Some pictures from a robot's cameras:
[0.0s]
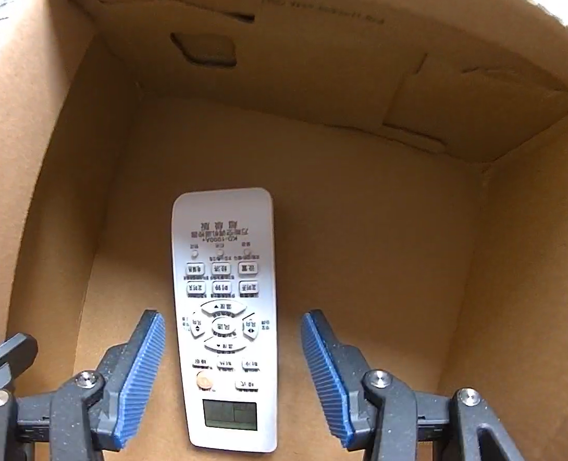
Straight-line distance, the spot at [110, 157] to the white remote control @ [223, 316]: 11 cm.
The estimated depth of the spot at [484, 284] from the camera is 14 cm.
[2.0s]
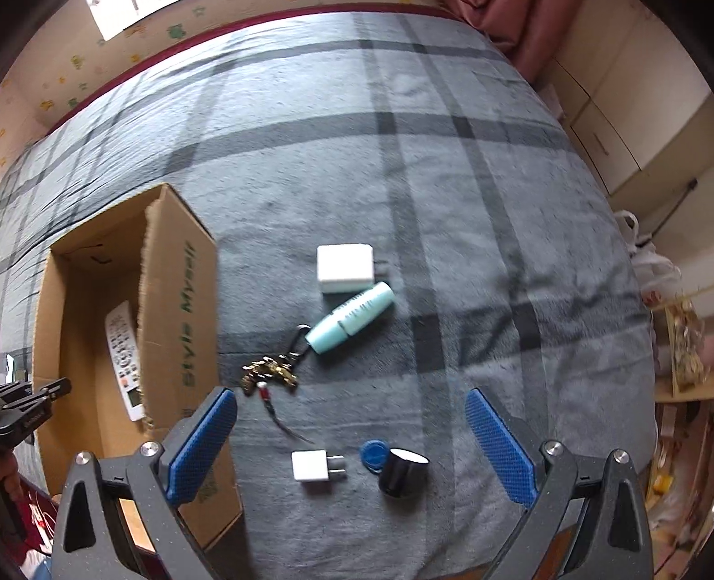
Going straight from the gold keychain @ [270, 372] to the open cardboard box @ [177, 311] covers 10 cm.
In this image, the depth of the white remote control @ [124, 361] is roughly 22 cm.
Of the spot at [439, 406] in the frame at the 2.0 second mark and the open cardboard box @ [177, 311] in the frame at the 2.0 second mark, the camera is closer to the open cardboard box @ [177, 311] in the frame at the 2.0 second mark.
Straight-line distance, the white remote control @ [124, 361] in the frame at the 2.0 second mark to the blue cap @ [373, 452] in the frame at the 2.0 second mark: 28 cm.
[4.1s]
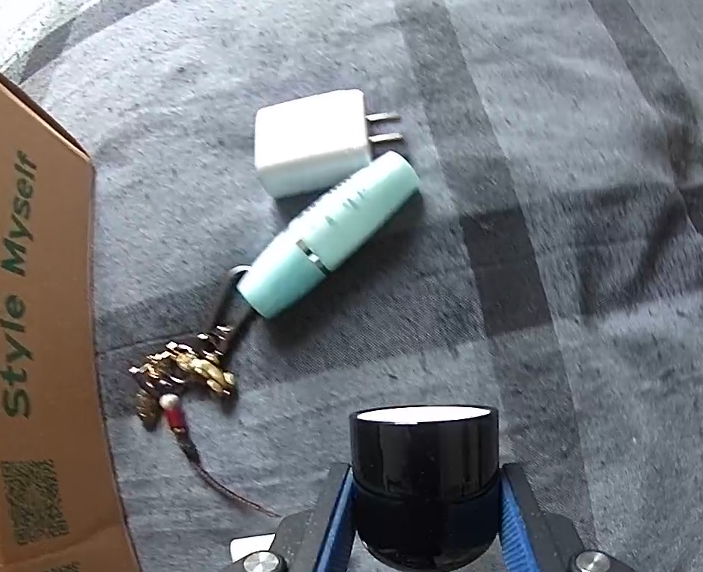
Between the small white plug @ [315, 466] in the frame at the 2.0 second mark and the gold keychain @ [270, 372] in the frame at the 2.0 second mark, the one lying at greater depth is the gold keychain.
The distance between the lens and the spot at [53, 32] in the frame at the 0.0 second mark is 8 cm.
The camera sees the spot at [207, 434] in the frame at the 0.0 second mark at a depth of 14 cm.
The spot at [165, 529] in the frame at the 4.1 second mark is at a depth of 18 cm.
